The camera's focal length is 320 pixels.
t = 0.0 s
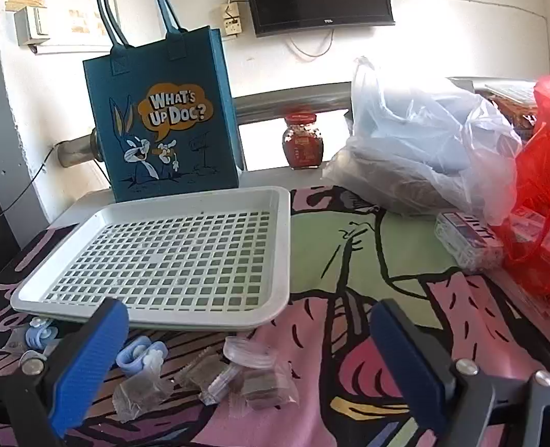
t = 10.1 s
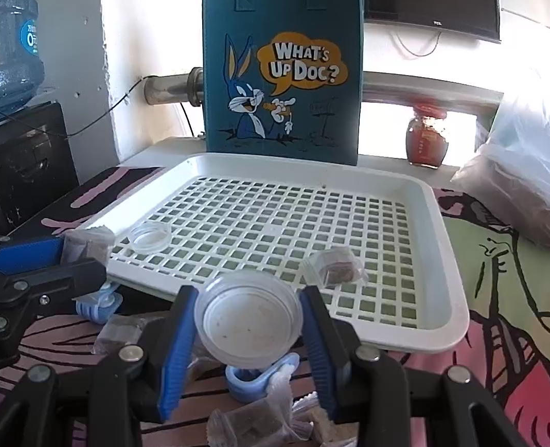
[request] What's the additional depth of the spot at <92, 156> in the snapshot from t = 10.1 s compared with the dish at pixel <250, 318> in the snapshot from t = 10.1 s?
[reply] about 16.4 inches
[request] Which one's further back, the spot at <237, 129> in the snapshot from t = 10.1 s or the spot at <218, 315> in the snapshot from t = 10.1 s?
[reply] the spot at <237, 129> in the snapshot from t = 10.1 s
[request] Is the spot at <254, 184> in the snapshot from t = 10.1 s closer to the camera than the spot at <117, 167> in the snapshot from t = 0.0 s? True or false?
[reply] true
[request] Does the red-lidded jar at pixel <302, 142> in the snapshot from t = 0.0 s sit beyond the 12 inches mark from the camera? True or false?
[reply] true
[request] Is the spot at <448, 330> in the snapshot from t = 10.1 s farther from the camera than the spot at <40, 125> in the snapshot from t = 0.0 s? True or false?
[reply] false
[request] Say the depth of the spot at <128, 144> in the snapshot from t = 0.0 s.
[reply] about 20.9 inches
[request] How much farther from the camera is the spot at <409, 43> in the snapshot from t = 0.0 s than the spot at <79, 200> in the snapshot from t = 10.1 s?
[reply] 41.4 inches
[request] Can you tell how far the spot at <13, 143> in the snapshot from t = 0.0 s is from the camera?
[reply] about 18.3 inches
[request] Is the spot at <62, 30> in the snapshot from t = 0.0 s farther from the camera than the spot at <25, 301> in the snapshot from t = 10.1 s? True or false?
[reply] true
